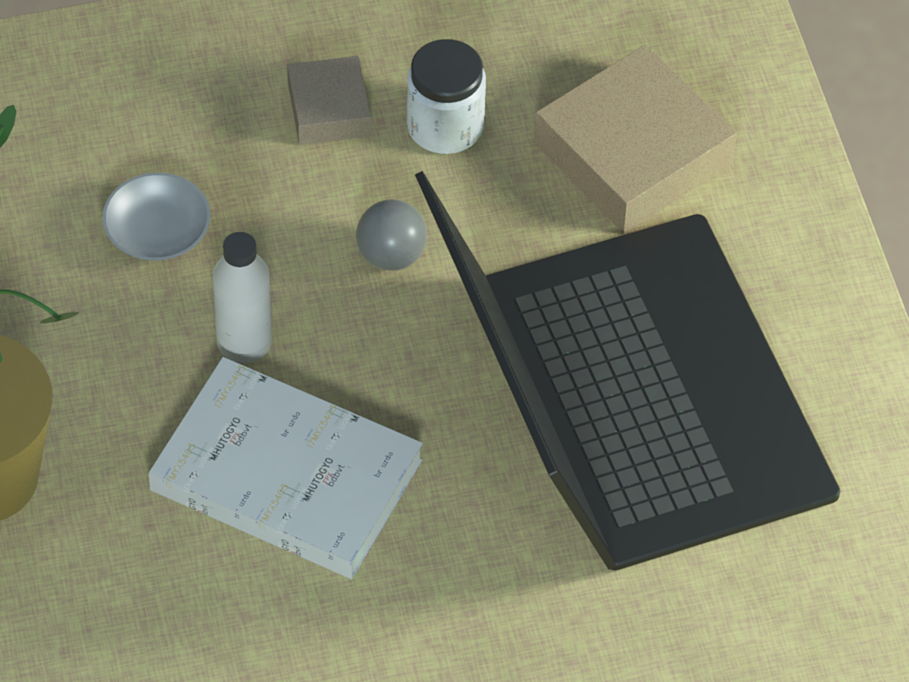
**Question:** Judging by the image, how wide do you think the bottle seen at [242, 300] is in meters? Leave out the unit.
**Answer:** 0.05

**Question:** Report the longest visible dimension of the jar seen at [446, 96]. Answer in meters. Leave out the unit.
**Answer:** 0.11

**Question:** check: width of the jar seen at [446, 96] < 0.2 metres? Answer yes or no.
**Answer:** yes

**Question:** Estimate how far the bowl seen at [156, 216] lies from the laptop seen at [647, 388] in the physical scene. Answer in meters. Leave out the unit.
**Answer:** 0.50

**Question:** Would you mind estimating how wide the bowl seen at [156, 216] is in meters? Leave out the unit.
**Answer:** 0.10

